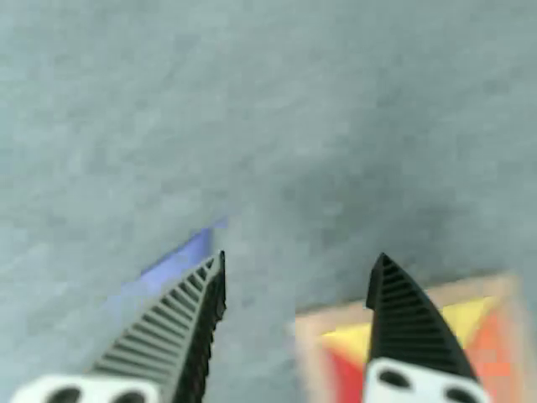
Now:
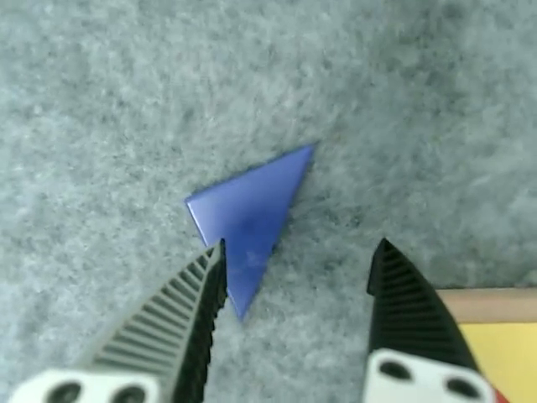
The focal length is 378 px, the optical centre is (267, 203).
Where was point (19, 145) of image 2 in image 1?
[15, 268]
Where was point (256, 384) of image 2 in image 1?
out of view
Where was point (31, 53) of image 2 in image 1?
[17, 210]
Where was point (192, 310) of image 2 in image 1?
on the gripper
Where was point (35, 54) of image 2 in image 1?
[19, 210]
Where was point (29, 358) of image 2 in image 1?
out of view
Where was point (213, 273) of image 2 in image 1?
on the gripper
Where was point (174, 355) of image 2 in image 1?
on the gripper
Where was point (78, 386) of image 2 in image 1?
on the gripper
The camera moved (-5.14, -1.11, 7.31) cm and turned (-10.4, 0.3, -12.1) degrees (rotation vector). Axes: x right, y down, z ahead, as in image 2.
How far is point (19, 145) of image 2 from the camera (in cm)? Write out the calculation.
In image 1: (15, 268)
Lens distortion: small
With the camera's turn undone = (15, 268) rotated by (10.4, -0.3, 12.1) degrees = (12, 145)
Parallax in x = 12 − 19 = -7 px, too small to triangulate
Estimated depth ≈ 13.3 cm
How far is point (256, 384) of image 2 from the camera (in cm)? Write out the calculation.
In image 1: out of view, so can't triangulate
Estimated depth ≈ 14.8 cm
